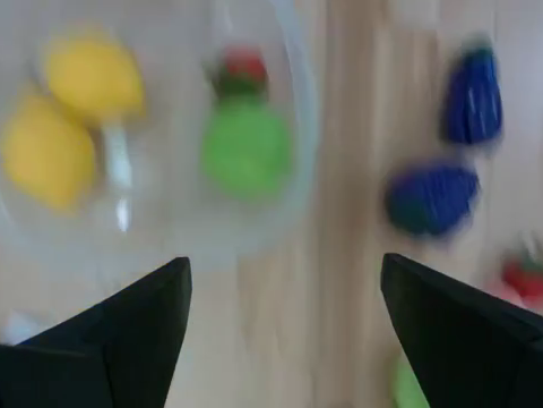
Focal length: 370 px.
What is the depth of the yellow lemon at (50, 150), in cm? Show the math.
Real size: about 4.1 cm
Opposite edges: (23, 190), (71, 120)
Size in the image = sqrt((71 - 23)^2 + (190 - 120)^2) = 85 px
Distance from the camera = focal length * real size / size in the image = 370 * 4.1 / 85 = 17.8 cm
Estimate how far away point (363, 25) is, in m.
0.243
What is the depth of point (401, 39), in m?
0.247
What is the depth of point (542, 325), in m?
0.062
